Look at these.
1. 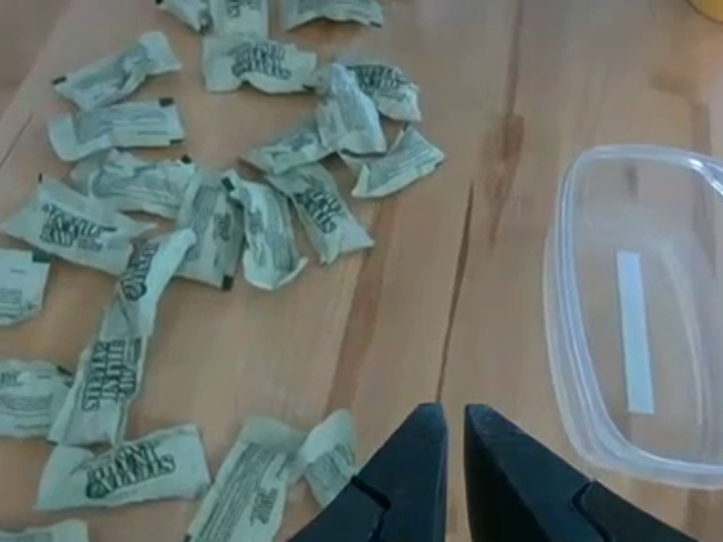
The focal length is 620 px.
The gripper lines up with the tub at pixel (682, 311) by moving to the right.
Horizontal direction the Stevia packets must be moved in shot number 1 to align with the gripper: right.
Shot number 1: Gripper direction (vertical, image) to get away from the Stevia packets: down.
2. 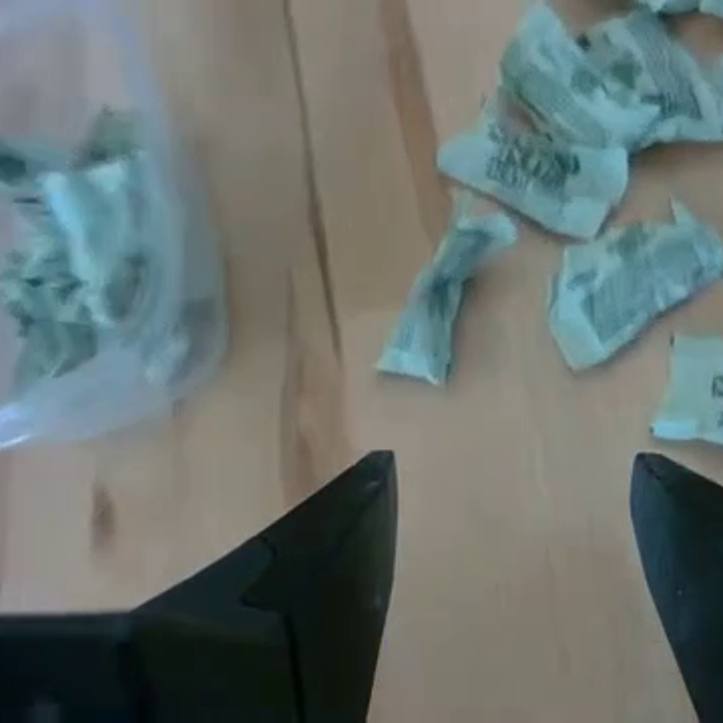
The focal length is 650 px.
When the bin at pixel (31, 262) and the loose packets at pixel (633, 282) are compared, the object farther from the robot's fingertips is the bin.
